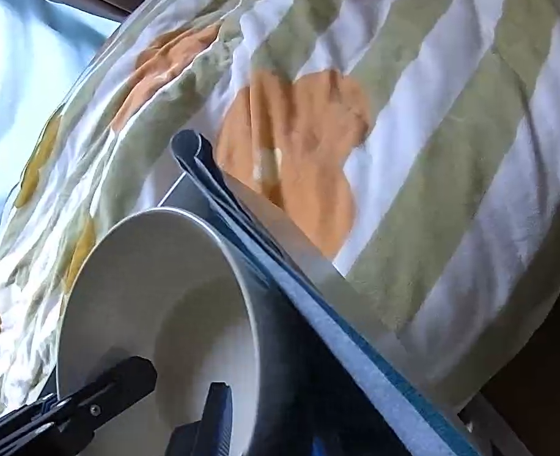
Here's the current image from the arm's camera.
(1) How far from the camera would you say the bowl near (153, 300) is in centimetres? A rough figure will do. Digits only.
Solution: 16
(2) What's the range from the camera to the surface at (4, 293) in centimetres? A rough figure will do. Digits only.
Solution: 73
(3) Which one's nearer, the surface at (220, 51) or the surface at (74, 227)?
Solution: surface at (220, 51)
(4) Please tell me the depth of the surface at (76, 140) as seen from the camera. I need it in centimetres. A rough figure will do. Digits only.
Solution: 72
(5) Which is further into the scene, the surface at (192, 379) or the surface at (115, 44)?
Solution: surface at (115, 44)
(6) What is the distance between the camera and the surface at (151, 155) in centimetres? A rough figure will do. Digits only.
Solution: 48
(7) Based on this photo, what's the distance between the surface at (4, 293) and the surface at (192, 379) in centimetres? A rough figure will do. Digits only.
Solution: 86
